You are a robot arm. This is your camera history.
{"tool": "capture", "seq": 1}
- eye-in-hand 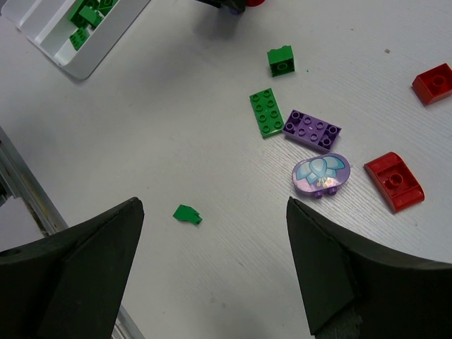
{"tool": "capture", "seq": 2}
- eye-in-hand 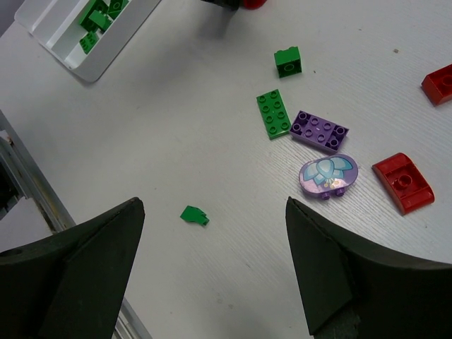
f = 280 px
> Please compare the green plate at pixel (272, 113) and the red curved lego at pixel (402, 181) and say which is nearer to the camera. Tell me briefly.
The red curved lego.
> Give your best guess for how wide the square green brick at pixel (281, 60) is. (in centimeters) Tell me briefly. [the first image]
Around 3 centimeters across.
